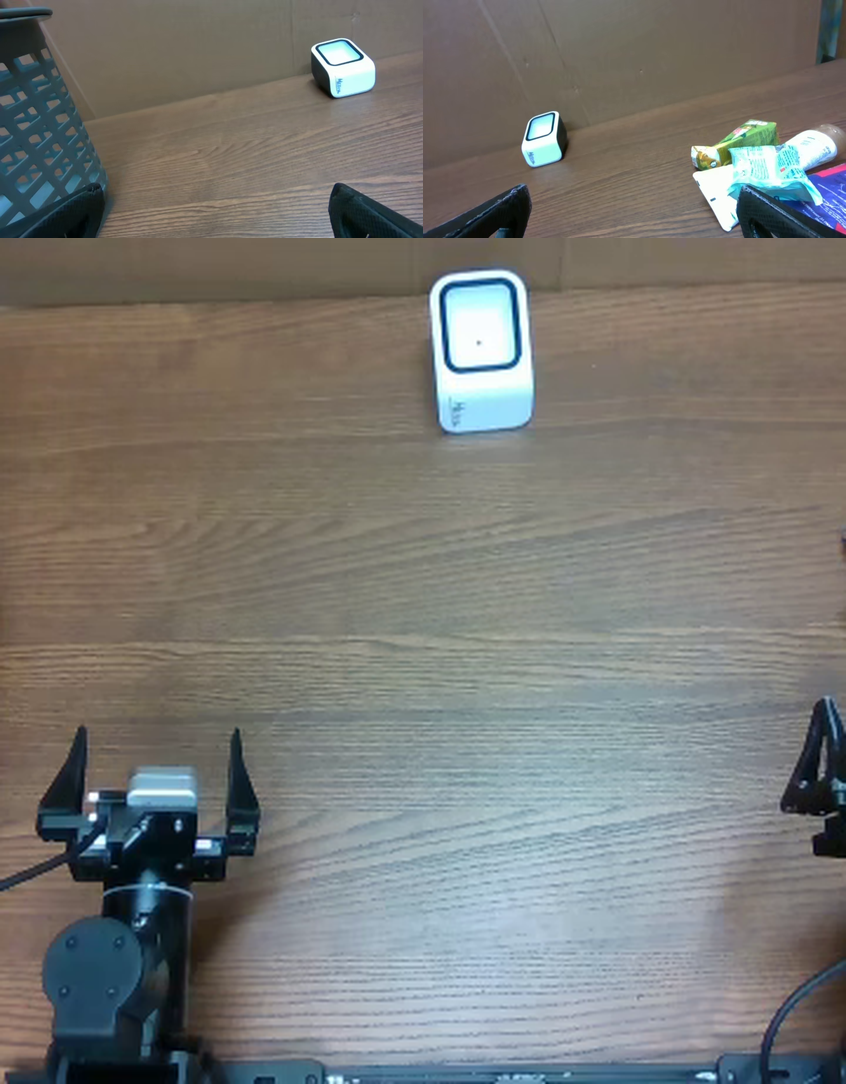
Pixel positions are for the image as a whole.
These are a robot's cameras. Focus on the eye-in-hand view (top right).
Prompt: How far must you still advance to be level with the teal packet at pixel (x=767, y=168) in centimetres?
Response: 11.6

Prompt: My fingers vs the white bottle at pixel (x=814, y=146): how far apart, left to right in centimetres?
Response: right: 22.8

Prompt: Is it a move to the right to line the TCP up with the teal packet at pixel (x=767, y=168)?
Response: Yep.

